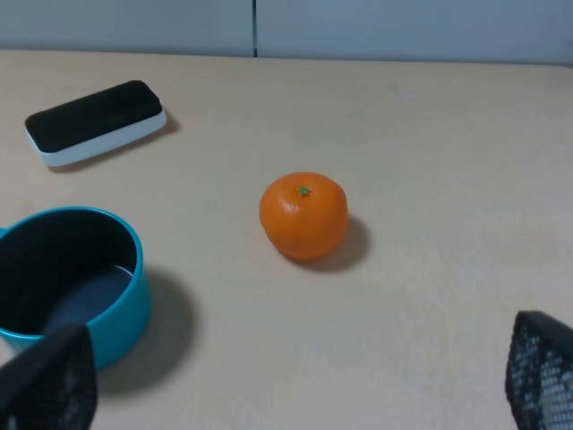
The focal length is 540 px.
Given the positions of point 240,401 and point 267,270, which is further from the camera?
point 267,270

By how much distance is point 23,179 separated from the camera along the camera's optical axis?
533mm

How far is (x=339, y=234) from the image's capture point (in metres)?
0.441

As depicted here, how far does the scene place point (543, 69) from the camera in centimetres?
67.3

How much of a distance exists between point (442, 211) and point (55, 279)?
0.341 metres

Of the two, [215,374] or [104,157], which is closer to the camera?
[215,374]

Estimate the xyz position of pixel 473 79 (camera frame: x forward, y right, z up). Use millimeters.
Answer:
(652, 219, 162)

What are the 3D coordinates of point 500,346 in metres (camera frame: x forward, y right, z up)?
(0.416, 0.160, -0.099)

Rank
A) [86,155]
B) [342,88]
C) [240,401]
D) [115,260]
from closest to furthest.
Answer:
[240,401]
[115,260]
[86,155]
[342,88]

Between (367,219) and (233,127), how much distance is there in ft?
0.613

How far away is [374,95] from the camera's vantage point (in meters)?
0.628

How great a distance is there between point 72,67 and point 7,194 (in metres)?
0.214

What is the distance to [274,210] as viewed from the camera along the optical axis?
0.448 m

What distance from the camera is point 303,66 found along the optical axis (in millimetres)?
667

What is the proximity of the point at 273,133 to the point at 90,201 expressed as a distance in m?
0.196

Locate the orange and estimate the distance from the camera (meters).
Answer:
[304, 215], 0.433 meters

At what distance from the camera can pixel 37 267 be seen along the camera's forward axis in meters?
0.427

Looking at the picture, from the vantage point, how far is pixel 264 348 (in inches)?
16.33
